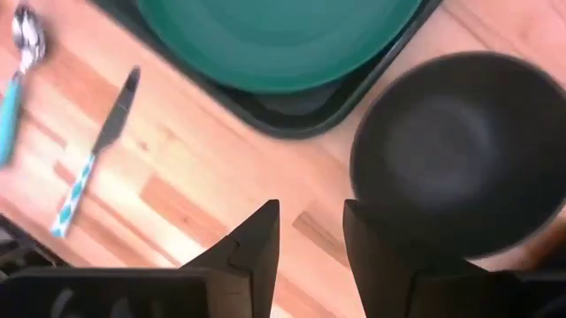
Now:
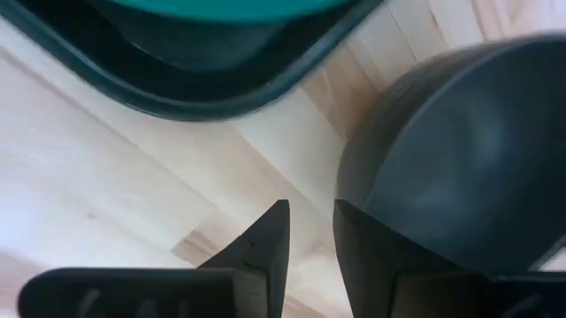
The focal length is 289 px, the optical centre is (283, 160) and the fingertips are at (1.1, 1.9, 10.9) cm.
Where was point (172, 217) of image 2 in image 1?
[290, 201]
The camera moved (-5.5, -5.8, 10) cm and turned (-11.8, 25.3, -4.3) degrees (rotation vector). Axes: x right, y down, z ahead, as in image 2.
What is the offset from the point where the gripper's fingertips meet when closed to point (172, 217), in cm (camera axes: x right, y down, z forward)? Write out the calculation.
Match in image 1: (290, 201)
Lens distortion: small
Without the rotation = (290, 201) rotated by (11.8, -25.3, 4.3) degrees = (154, 137)
Shift in y = 137 - 217 = -80 px
Pixels from centre = 137 - 160 = -23 px
Depth = (focal length · move down - pixels from centre · move ahead) / shift = (289 · (-5.8) - (-23) · 10) / (-80) = (-1676.2 - (-230)) / (-80) = -1446.2 / (-80) = 18.1 cm
Right of the camera = (x - centre x) · depth / focal length = (172 - 283) · 18.1 / 289 = -7.0 cm
Down from the camera = (y - centre y) · depth / focal length = (217 - 160) · 18.1 / 289 = 3.6 cm
From the fingertips = (right, down, depth) - fingertips = (-7.0, 3.6, 18.1) - (1.1, 1.9, 10.9) = (-8.1, 1.7, 7.2) cm
Is that point where the fingertips would close? no
